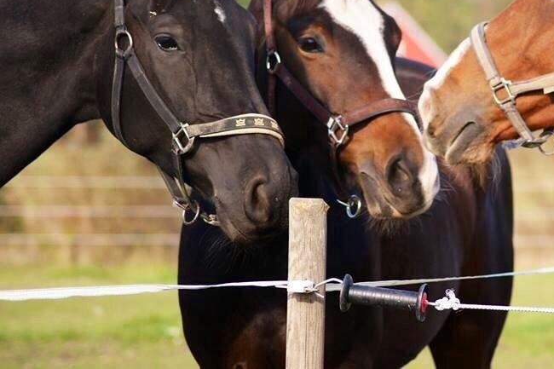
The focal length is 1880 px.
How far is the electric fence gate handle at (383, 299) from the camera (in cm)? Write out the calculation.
Edge pixels: (339, 292), (428, 303)
Real span ≈ 27.9 cm
Span in the image = sqrt((428 - 339)^2 + (303 - 292)^2) = 90 px
Distance = focal length * real span / span in the image = 1880 * 27.9 / 90 = 582.8 cm
